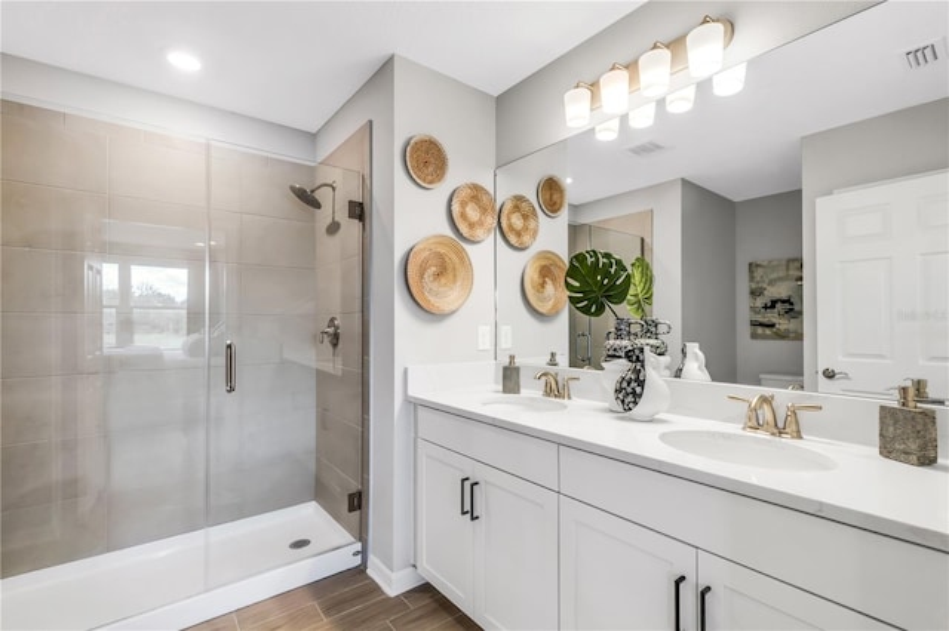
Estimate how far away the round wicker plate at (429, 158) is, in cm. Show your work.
Edges: (426, 134), (426, 189)
True size ≈ 25.9 cm
Apparent size = 189 - 134 = 55 px
Focal length ≈ 440 px
Depth = focal length × true size / apparent size = 440 × 25.9 / 55 = 207.2 cm
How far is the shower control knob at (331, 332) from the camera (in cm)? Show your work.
Edges: (332, 316), (332, 348)
True size ≈ 18.3 cm
Apparent size = 348 - 316 = 32 px
Depth = focal length × true size / apparent size = 440 × 18.3 / 32 = 251.6 cm
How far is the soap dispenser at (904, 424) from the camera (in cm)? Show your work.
Edges: (908, 383), (908, 464)
True size ≈ 19.3 cm
Apparent size = 464 - 383 = 81 px
Depth = focal length × true size / apparent size = 440 × 19.3 / 81 = 104.8 cm
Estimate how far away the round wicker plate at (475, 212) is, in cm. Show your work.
Edges: (472, 182), (472, 243)
True size ≈ 31.4 cm
Apparent size = 243 - 182 = 61 px
Depth = focal length × true size / apparent size = 440 × 31.4 / 61 = 226.5 cm
